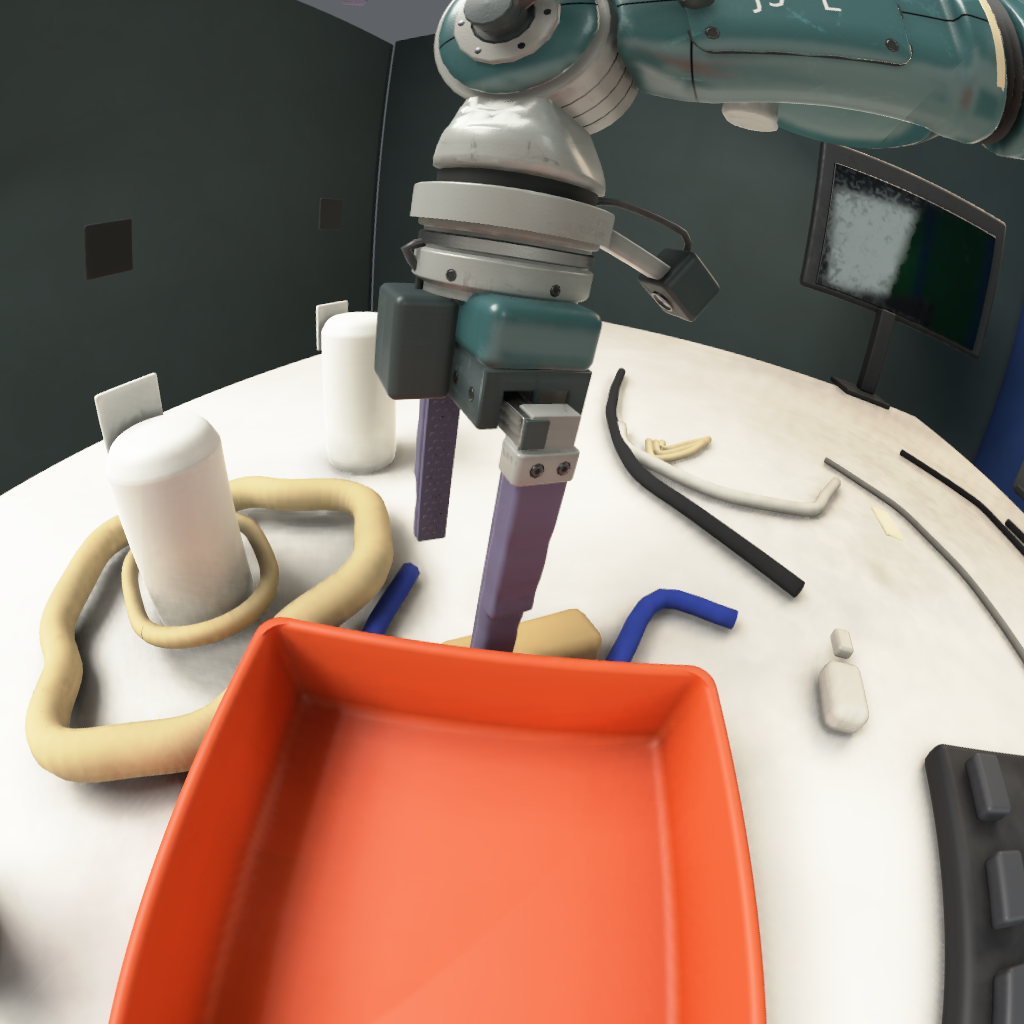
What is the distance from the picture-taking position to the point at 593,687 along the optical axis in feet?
0.560

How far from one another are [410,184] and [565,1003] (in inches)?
124.10

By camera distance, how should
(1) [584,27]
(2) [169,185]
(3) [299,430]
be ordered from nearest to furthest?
(1) [584,27]
(3) [299,430]
(2) [169,185]

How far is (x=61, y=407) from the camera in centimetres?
117.6

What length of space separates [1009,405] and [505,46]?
3032 mm

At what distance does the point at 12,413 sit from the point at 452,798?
1993 mm

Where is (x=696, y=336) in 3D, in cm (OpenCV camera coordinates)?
(96.1, -91.4, 220.9)

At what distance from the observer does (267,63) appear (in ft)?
4.237

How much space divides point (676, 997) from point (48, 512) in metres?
0.594

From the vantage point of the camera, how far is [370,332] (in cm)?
36.5

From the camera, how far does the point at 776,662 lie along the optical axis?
271 mm

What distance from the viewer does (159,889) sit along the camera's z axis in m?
0.076

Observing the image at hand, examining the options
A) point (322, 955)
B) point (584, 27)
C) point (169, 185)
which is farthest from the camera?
point (169, 185)

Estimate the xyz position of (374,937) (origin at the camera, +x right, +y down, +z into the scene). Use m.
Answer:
(-0.049, 0.152, 0.115)

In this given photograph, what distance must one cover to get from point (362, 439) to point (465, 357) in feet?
0.971

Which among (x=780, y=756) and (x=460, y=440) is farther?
(x=460, y=440)

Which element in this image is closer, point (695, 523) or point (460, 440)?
point (695, 523)

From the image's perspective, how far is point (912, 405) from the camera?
1856 millimetres

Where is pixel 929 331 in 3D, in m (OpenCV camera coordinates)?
(1.437, -0.621, 1.083)

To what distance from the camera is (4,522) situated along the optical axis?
282mm

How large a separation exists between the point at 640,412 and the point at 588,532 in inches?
14.35

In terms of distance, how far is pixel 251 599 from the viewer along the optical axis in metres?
0.226

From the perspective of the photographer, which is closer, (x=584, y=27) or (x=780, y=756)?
(x=584, y=27)
